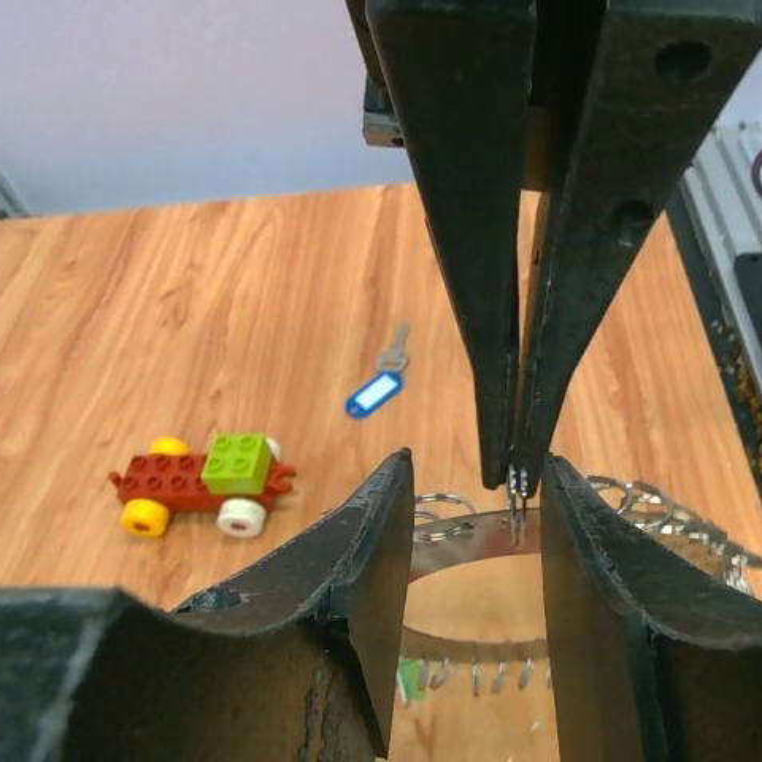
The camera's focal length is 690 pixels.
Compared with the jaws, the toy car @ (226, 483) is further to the left in the image.
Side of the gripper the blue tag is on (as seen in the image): left
